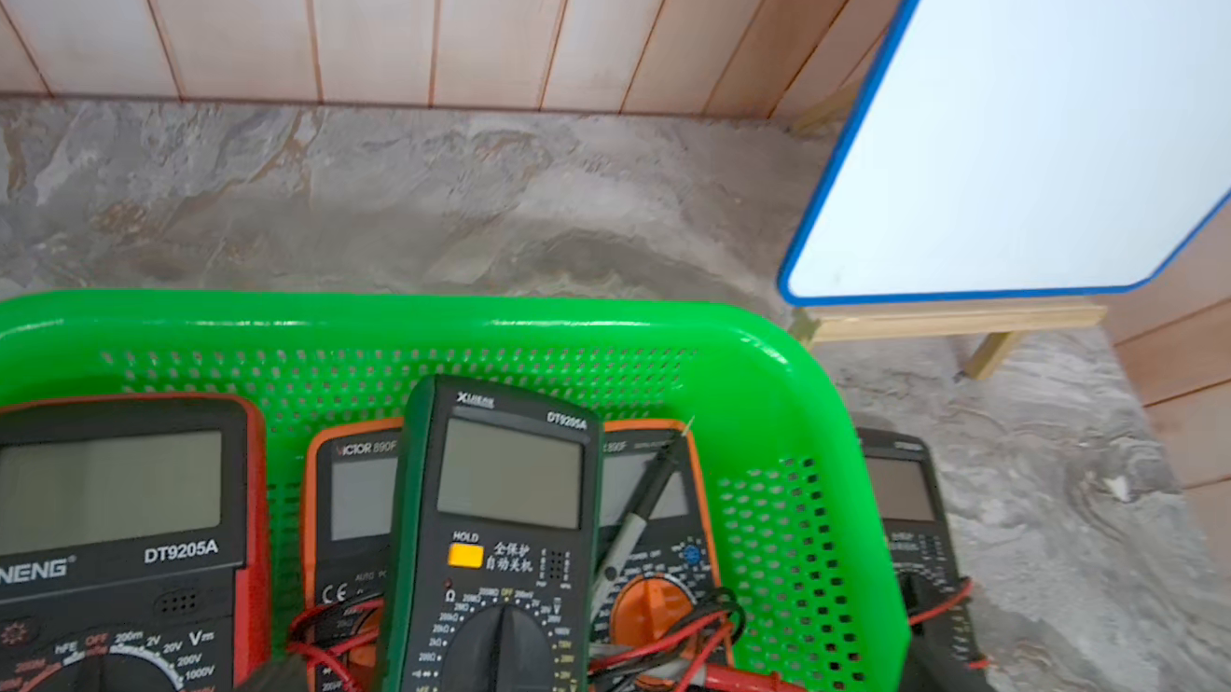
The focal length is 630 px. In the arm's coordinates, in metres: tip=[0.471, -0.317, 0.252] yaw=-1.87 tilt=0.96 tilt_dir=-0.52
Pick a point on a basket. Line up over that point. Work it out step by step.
Basket: pixel (307, 322)
Where the gripper would land: (477, 664)
Error right in the image ≈ -0.076 m
Error up in the image ≈ 0.110 m
Image right, in the arm's axes = (cos(yaw), sin(yaw)) = (cos(-1.87), sin(-1.87)) = (-0.295, -0.956)
Image up, in the arm's axes = (-sin(yaw), cos(yaw)) = (0.956, -0.295)
Move = error right * image right + error up * image up = -0.076 * (-0.295, -0.956) + 0.110 * (0.956, -0.295) = (0.128, 0.040) m
New position = tip + move = (0.471, -0.317) + (0.128, 0.040) = (0.599, -0.277) m
Distance to move = sqrt(0.128^2 + 0.040^2) = 0.134 m
Lined up before moving (within 0.02 m)? 0.134 >= 0.02, so no
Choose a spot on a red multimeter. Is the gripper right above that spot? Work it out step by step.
Red multimeter: pixel (93, 575)
Where the gripper would land: (477, 664)
Error right in the image ≈ -0.121 m
Error up in the image ≈ 0.025 m
Image right, in the arm's axes = (cos(yaw), sin(yaw)) = (cos(-1.87), sin(-1.87)) = (-0.295, -0.956)
Image up, in the arm's axes = (-sin(yaw), cos(yaw)) = (0.956, -0.295)
Move = error right * image right + error up * image up = -0.121 * (-0.295, -0.956) + 0.025 * (0.956, -0.295) = (0.060, 0.108) m
New position = tip + move = (0.471, -0.317) + (0.060, 0.108) = (0.531, -0.209) m
Distance to move = sqrt(0.060^2 + 0.108^2) = 0.124 m
Lined up (within 0.02 m)? 0.124 >= 0.02, so no
